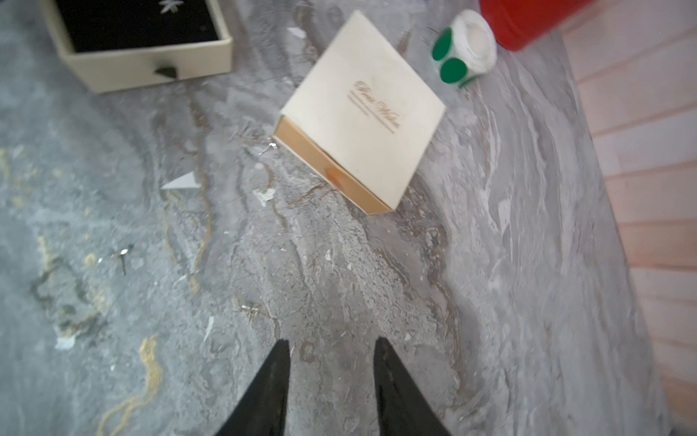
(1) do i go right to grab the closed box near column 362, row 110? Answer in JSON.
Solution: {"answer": true}
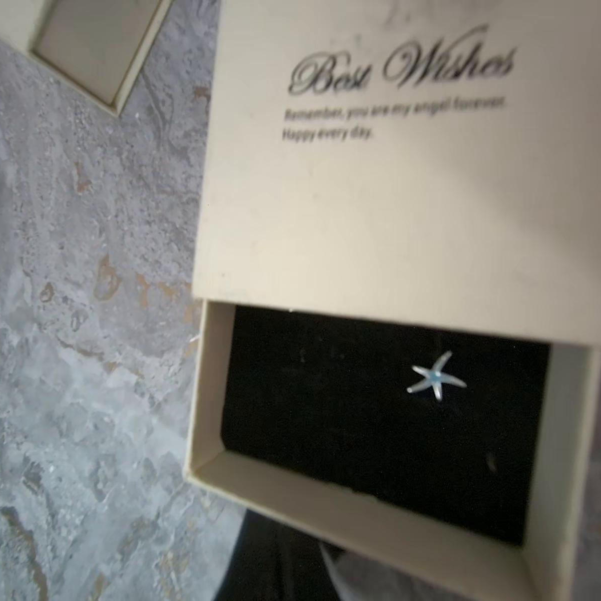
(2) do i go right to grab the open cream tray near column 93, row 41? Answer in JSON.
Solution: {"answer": false}
